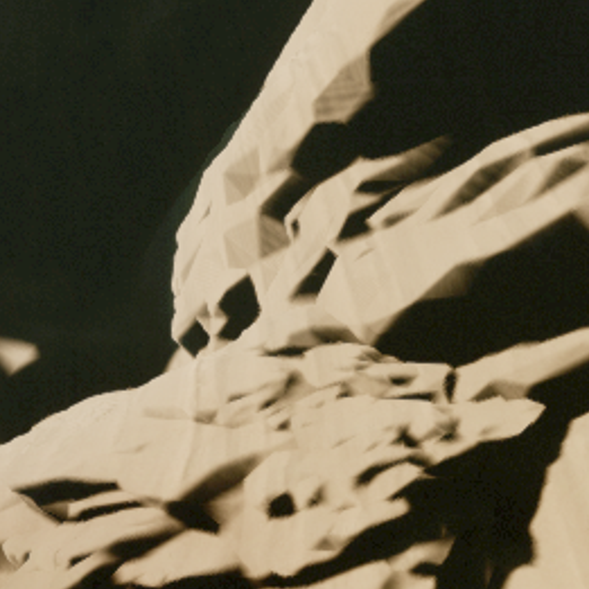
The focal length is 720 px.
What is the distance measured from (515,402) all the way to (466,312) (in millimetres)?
1826

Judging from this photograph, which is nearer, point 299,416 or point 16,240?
point 299,416

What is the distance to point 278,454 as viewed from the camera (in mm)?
11802

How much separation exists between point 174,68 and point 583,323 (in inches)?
848

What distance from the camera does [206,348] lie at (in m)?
18.8

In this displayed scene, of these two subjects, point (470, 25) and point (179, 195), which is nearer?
point (470, 25)

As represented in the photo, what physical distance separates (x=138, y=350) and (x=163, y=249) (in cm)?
399

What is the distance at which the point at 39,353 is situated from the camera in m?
23.0

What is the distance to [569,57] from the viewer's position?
47.2 feet

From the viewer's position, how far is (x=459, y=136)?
565 inches

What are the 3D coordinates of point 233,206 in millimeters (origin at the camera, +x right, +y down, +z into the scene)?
(-1423, -2115, 17128)

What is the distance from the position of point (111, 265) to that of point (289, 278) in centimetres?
1402

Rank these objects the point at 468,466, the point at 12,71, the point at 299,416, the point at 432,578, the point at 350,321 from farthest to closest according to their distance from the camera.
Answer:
the point at 12,71
the point at 350,321
the point at 299,416
the point at 468,466
the point at 432,578

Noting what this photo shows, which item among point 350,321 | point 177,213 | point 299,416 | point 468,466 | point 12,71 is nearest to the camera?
point 468,466

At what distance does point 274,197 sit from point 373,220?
2.81 metres

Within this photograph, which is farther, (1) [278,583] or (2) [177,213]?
(2) [177,213]

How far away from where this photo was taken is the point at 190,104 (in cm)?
2919

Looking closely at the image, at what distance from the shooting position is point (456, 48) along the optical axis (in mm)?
14462

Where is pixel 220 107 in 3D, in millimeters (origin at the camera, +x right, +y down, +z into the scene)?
(-3057, -7822, 29795)

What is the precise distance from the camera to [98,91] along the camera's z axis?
2817 cm

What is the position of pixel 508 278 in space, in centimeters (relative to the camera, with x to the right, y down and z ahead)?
(381, -30, 1265)

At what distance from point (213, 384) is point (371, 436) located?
3507 mm

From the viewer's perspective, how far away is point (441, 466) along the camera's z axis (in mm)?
11132
